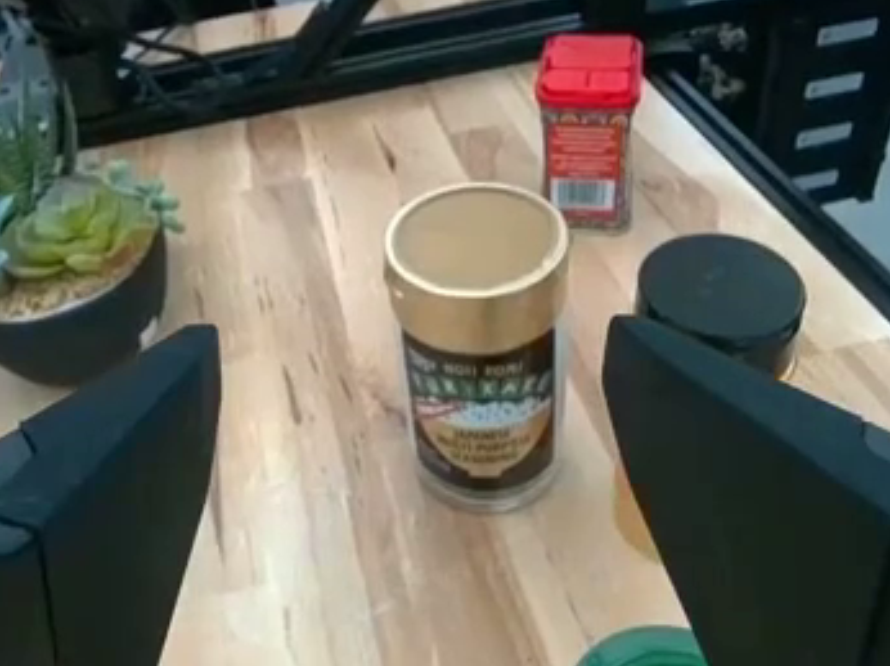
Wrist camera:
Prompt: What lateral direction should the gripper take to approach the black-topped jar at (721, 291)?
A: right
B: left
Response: A: right

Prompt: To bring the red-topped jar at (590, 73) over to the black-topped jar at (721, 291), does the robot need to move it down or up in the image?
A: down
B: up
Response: A: down

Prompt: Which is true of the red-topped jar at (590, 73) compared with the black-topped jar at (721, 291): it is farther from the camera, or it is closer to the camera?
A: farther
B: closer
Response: A: farther

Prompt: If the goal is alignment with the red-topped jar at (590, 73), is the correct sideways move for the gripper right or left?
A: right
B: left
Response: A: right

